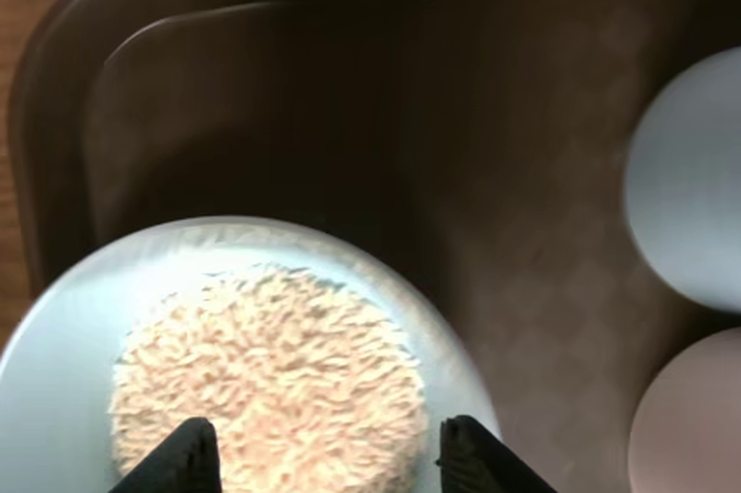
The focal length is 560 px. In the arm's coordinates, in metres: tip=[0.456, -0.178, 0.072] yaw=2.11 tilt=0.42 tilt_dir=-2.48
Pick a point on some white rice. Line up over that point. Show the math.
White rice: pixel (265, 352)
Where the gripper would land: (337, 355)
Offset right in the image: about -0.021 m
Offset up in the image: about 0.001 m
Image right, in the arm's axes = (cos(yaw), sin(yaw)) = (cos(2.11), sin(2.11)) = (-0.513, 0.858)
Image up, in the arm's axes = (-sin(yaw), cos(yaw)) = (-0.858, -0.513)
Move = offset right * image right + offset up * image up = -0.021 * (-0.513, 0.858) + 0.001 * (-0.858, -0.513) = (0.010, -0.019) m
Goal = tip + move = (0.456, -0.178) + (0.010, -0.019) = (0.466, -0.197) m
Distance to move = sqrt(0.010^2 + (-0.019)^2) = 0.021 m
Lined up before the move (within 0.02 m)? 0.021 >= 0.02, so no
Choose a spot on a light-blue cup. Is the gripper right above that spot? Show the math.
Light-blue cup: pixel (45, 462)
Where the gripper would land: (337, 355)
Offset right in the image: about -0.076 m
Offset up in the image: about -0.026 m
Image right, in the arm's axes = (cos(yaw), sin(yaw)) = (cos(2.11), sin(2.11)) = (-0.513, 0.858)
Image up, in the arm's axes = (-sin(yaw), cos(yaw)) = (-0.858, -0.513)
Move = offset right * image right + offset up * image up = -0.076 * (-0.513, 0.858) + (-0.026) * (-0.858, -0.513) = (0.061, -0.052) m
Goal = tip + move = (0.456, -0.178) + (0.061, -0.052) = (0.517, -0.230) m
Distance to move = sqrt(0.061^2 + (-0.052)^2) = 0.080 m
Lined up (within 0.02 m)? 0.080 >= 0.02, so no
